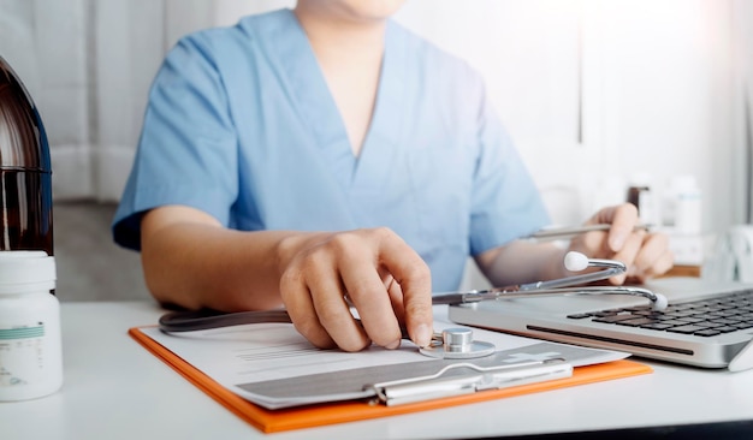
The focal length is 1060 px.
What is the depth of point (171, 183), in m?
1.038
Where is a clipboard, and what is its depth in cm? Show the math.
Location: (363, 405)
Endpoints: (136, 340), (648, 369)
Size in pixels = √((648 - 136)² + (369 - 340)²) = 513 px
Actual size ≈ 26.5 cm
Depth = focal length · actual size / size in pixels = 1060 · 26.5 / 513 = 54.8 cm
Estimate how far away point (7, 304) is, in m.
0.571
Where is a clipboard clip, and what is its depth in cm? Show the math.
Location: (467, 380)
Endpoints: (363, 387), (570, 366)
Size in pixels = √((570 - 363)² + (387 - 366)²) = 208 px
Actual size ≈ 11.3 cm
Depth = focal length · actual size / size in pixels = 1060 · 11.3 / 208 = 57.6 cm
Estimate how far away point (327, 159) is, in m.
1.178
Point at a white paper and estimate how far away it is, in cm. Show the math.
Location: (325, 368)
Endpoints: (148, 336), (624, 354)
Size in pixels = √((624 - 148)² + (354 - 336)²) = 476 px
Actual size ≈ 28.4 cm
Depth = focal length · actual size / size in pixels = 1060 · 28.4 / 476 = 63.2 cm
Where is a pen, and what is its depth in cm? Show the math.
Location: (575, 231)
Endpoints: (525, 237), (650, 225)
Size in pixels = √((650 - 525)² + (237 - 225)²) = 126 px
Actual size ≈ 11.2 cm
Depth = focal length · actual size / size in pixels = 1060 · 11.2 / 126 = 94.2 cm
